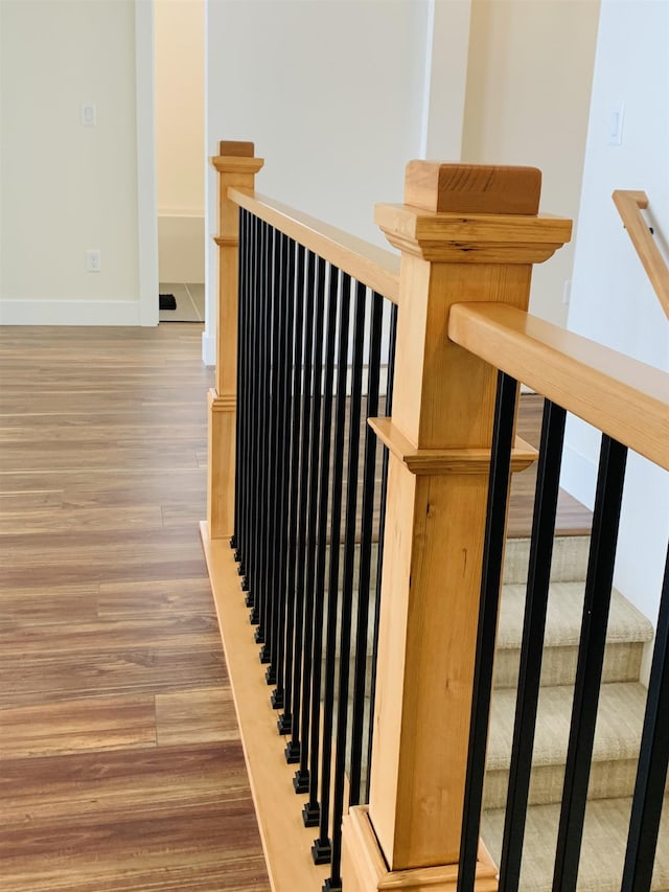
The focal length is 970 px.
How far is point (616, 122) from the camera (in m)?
2.920
